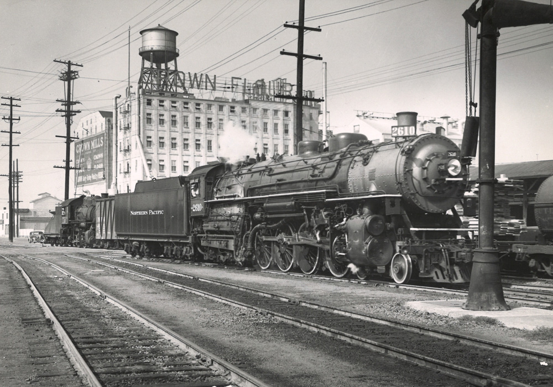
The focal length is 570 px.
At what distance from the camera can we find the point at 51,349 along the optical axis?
6.73m

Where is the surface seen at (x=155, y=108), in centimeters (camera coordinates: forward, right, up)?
(7562, -1591, 1125)

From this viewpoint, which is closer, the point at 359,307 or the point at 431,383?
the point at 431,383

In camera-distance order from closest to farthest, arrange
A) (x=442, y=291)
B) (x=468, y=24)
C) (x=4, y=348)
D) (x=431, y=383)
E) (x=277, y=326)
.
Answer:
(x=431, y=383) → (x=4, y=348) → (x=277, y=326) → (x=468, y=24) → (x=442, y=291)

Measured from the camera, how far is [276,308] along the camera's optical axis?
9586 mm

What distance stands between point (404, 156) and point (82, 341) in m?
8.29

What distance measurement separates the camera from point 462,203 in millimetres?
14242

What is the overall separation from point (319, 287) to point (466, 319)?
4.74 meters

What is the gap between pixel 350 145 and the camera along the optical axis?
15.1 m

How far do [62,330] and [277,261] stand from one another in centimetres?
993

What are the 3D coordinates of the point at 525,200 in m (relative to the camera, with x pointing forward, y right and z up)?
(17.00, 7.37, -0.22)

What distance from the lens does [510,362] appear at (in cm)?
584

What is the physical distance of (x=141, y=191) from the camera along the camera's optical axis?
24.8m

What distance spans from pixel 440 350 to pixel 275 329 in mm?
2344

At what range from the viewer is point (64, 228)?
4281 centimetres

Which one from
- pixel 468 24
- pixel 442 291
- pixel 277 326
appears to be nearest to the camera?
pixel 277 326

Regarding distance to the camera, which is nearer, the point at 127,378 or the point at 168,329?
the point at 127,378

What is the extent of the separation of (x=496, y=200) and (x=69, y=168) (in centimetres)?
3994

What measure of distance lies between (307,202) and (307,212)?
0.39 metres

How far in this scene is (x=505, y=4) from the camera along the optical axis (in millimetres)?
8875

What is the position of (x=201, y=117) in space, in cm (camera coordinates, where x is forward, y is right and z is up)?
(7938, -1043, 1051)

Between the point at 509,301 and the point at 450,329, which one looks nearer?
the point at 450,329

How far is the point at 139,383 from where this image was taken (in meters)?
5.25
